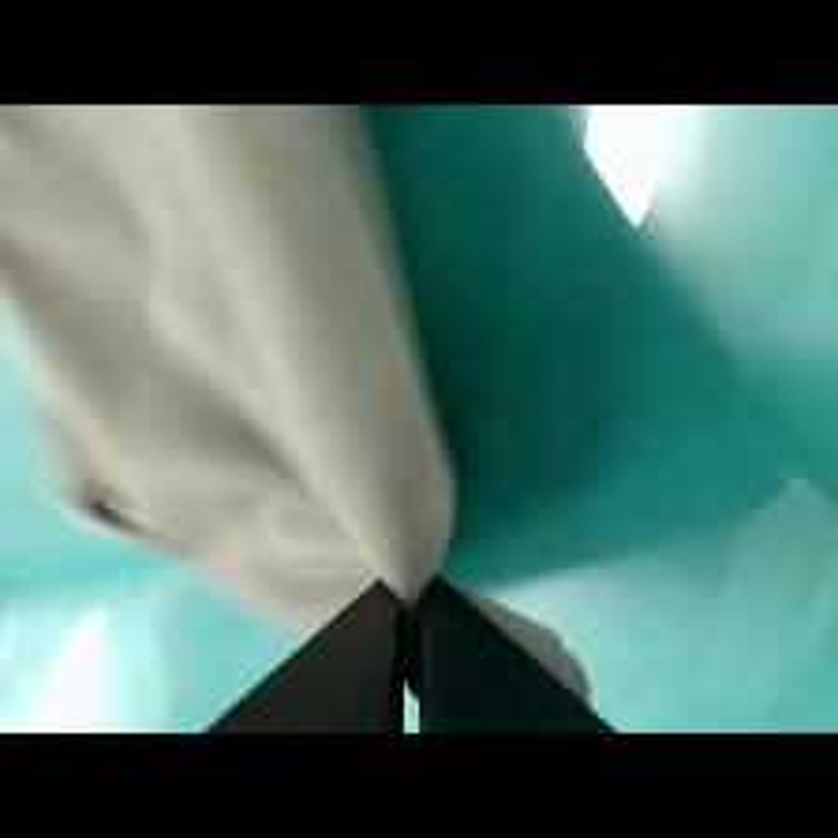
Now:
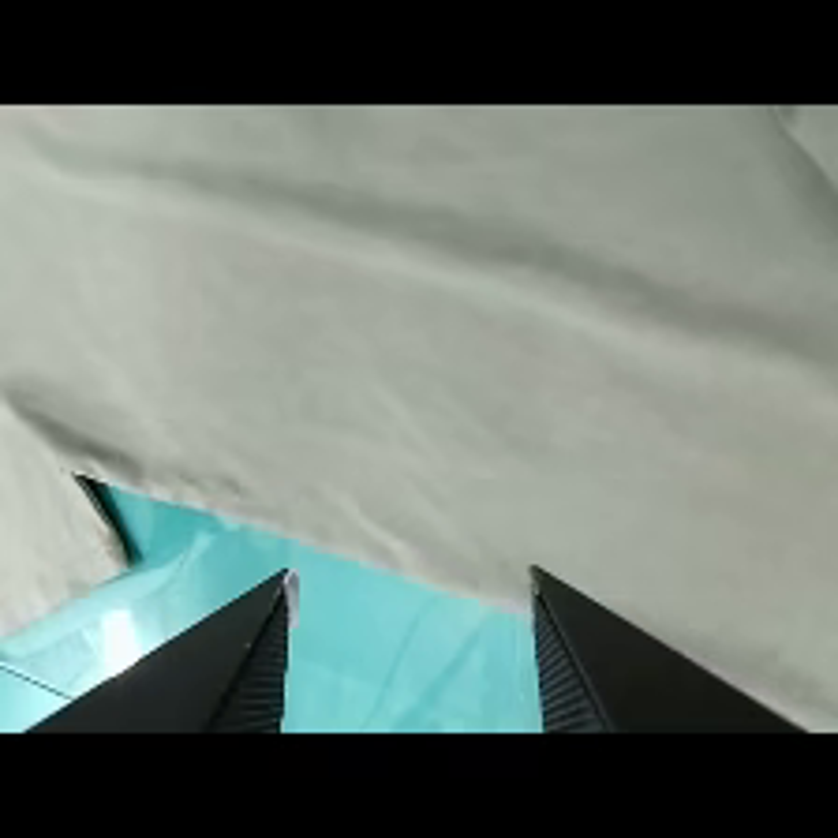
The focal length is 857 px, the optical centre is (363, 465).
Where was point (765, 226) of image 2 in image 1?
out of view
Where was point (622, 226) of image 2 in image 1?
out of view
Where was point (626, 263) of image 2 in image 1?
out of view
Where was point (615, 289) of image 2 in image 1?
out of view
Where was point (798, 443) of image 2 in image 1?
out of view
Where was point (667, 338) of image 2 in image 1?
out of view
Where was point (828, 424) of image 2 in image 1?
out of view
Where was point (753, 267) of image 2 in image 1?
out of view
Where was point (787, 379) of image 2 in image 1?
out of view
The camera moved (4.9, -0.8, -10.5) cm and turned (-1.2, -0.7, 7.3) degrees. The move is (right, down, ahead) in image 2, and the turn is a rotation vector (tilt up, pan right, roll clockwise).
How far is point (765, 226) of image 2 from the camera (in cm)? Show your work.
In image 1: out of view, so can't triangulate
Depth ≈ 25.3 cm
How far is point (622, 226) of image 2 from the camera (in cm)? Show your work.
In image 1: out of view, so can't triangulate
Depth ≈ 27.3 cm
